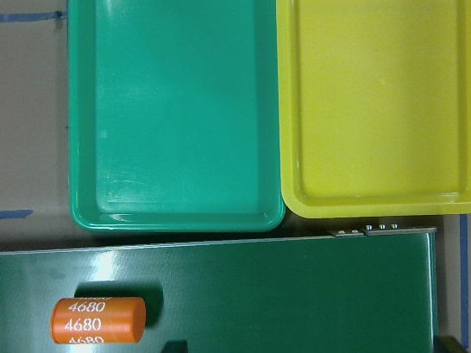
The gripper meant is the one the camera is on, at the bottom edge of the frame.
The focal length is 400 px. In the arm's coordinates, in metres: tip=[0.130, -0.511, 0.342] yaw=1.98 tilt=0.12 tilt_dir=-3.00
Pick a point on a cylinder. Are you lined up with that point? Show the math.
Cylinder: at (81, 319)
Going straight down, the gripper lands at: (282, 263)
Error right in the image ≈ -0.206 m
Error up in the image ≈ -0.050 m
Image right, in the arm's axes = (cos(yaw), sin(yaw)) = (cos(1.98), sin(1.98)) = (-0.398, 0.917)
Image up, in the arm's axes = (-sin(yaw), cos(yaw)) = (-0.917, -0.398)
Move = error right × image right + error up × image up = -0.206 × (-0.398, 0.917) + (-0.050) × (-0.917, -0.398) = (0.128, -0.169) m
New position = tip + move = (0.130, -0.511) + (0.128, -0.169) = (0.258, -0.680) m
Length of the move = √(0.128² + (-0.169)²) = 0.212 m
Lined up (within 0.02 m)? 0.212 ≥ 0.02, so no
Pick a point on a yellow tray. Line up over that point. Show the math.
Yellow tray: at (390, 77)
Going straight down, the gripper lands at: (282, 263)
Error right in the image ≈ 0.144 m
Error up in the image ≈ 0.224 m
Image right, in the arm's axes = (cos(yaw), sin(yaw)) = (cos(1.98), sin(1.98)) = (-0.398, 0.917)
Image up, in the arm's axes = (-sin(yaw), cos(yaw)) = (-0.917, -0.398)
Move = error right × image right + error up × image up = 0.144 × (-0.398, 0.917) + 0.224 × (-0.917, -0.398) = (-0.263, 0.043) m
New position = tip + move = (0.130, -0.511) + (-0.263, 0.043) = (-0.133, -0.468) m
Length of the move = √((-0.263)² + 0.043²) = 0.266 m
Lined up before the move (within 0.02 m)? 0.266 ≥ 0.02, so no
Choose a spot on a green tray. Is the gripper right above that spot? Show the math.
Green tray: at (173, 73)
Going straight down, the gripper lands at: (282, 263)
Error right in the image ≈ -0.126 m
Error up in the image ≈ 0.229 m
Image right, in the arm's axes = (cos(yaw), sin(yaw)) = (cos(1.98), sin(1.98)) = (-0.398, 0.917)
Image up, in the arm's axes = (-sin(yaw), cos(yaw)) = (-0.917, -0.398)
Move = error right × image right + error up × image up = -0.126 × (-0.398, 0.917) + 0.229 × (-0.917, -0.398) = (-0.160, -0.207) m
New position = tip + move = (0.130, -0.511) + (-0.160, -0.207) = (-0.030, -0.718) m
Length of the move = √((-0.160)² + (-0.207)²) = 0.262 m
Lined up (within 0.02 m)? 0.262 ≥ 0.02, so no
